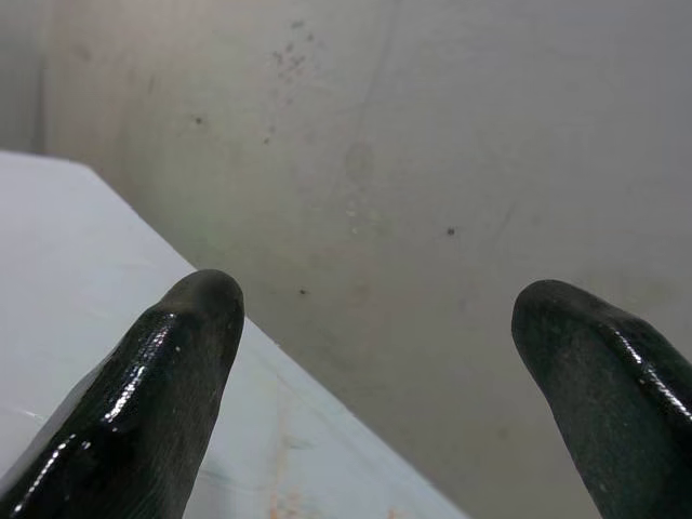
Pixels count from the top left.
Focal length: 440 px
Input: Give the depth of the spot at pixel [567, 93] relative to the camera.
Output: 42.3 cm
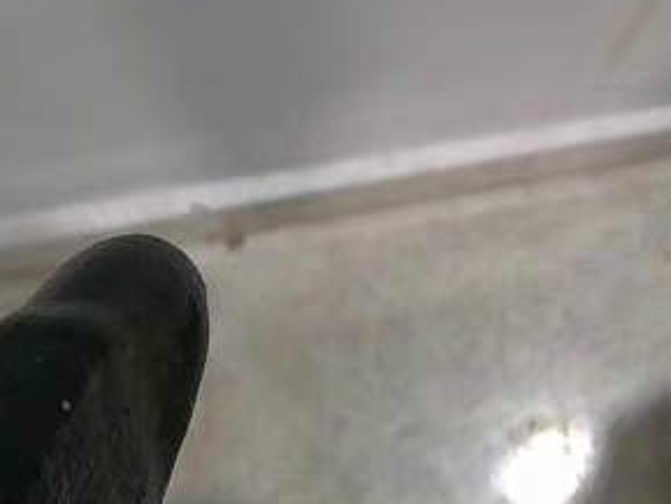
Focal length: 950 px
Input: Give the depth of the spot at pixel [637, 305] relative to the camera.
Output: 66.3 cm
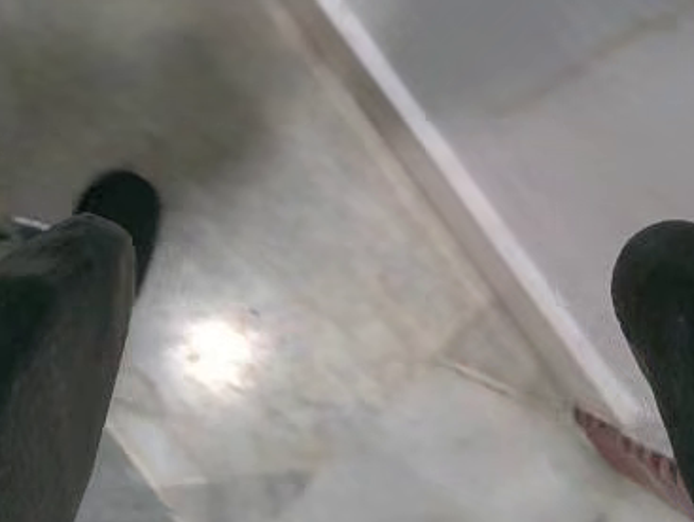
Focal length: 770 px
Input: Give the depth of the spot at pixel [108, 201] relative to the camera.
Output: 59.3 cm
